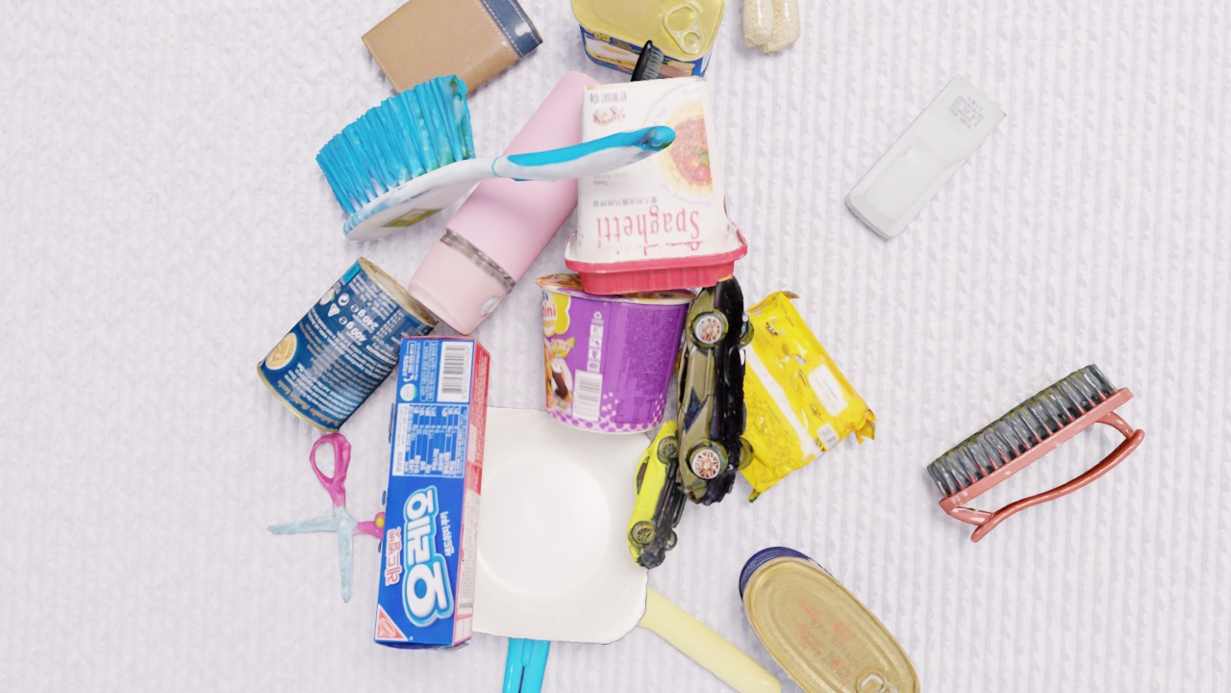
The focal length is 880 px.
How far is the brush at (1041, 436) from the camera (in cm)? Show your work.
Edges: (939, 505), (1131, 394)
Real span across the view ≈ 15.8 cm
Span in pixels = √((1131 - 939)² + (505 - 394)²) = 222 px
Distance = focal length × real span / span in pixels = 880 × 15.8 / 222 = 62.6 cm
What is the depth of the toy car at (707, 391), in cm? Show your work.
Edges: (715, 284), (710, 505)
Real span across the view ≈ 15.0 cm
Span in pixels = √((715 - 710)² + (505 - 284)²) = 221 px
Distance = focal length × real span / span in pixels = 880 × 15.0 / 221 = 59.7 cm
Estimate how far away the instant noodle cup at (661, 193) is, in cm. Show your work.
Edges: (655, 80), (655, 291)
Real span across the view ≈ 13.7 cm
Span in pixels = 291 - 80 = 211 px
Distance = focal length × real span / span in pixels = 880 × 13.7 / 211 = 57.1 cm
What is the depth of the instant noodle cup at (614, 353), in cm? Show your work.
Edges: (575, 274), (575, 426)
Real span across the view ≈ 10.8 cm
Span in pixels = 426 - 274 = 152 px
Distance = focal length × real span / span in pixels = 880 × 10.8 / 152 = 62.5 cm
